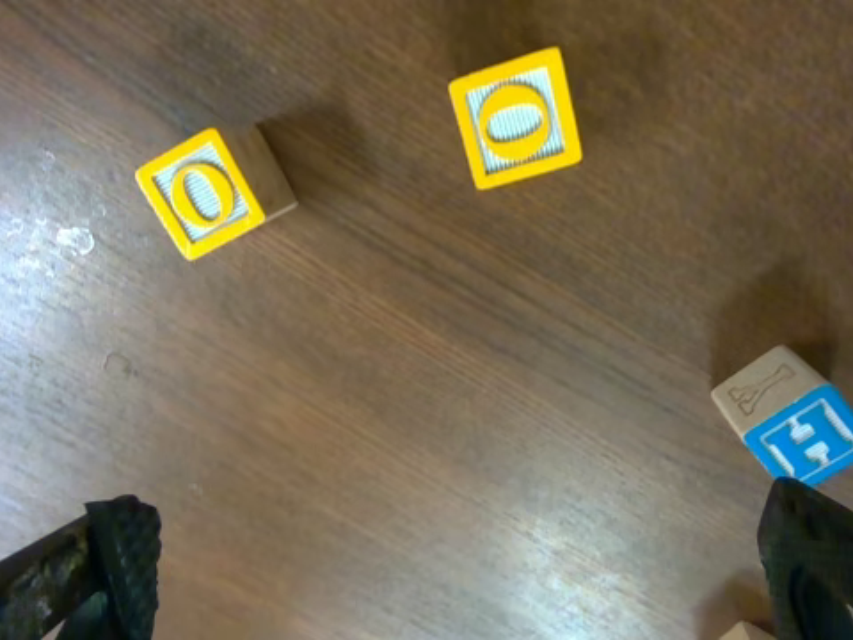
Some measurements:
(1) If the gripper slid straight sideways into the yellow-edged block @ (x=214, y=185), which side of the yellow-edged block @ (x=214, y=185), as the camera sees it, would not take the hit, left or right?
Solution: Left
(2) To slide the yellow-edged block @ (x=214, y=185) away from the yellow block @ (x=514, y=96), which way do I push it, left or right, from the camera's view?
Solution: Left
